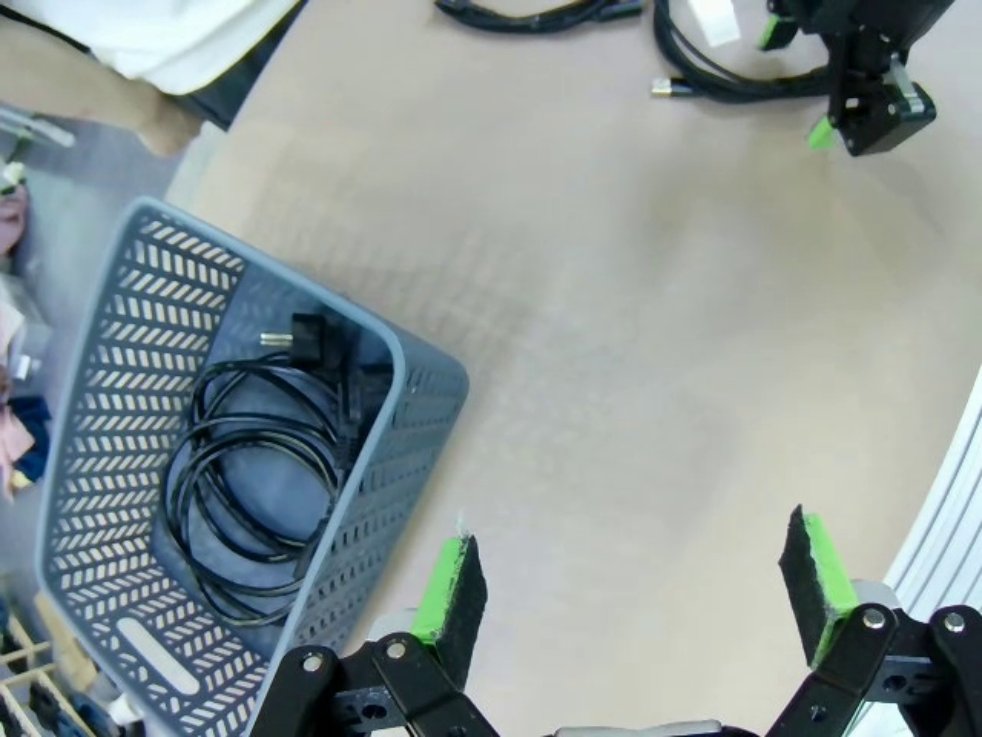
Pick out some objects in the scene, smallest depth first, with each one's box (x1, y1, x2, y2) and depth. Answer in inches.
1. black cable: [652, 0, 830, 104]; 11.9 in
2. blue-gray plastic basket: [38, 200, 468, 737]; 13.6 in
3. black cable: [160, 353, 354, 626]; 14.7 in

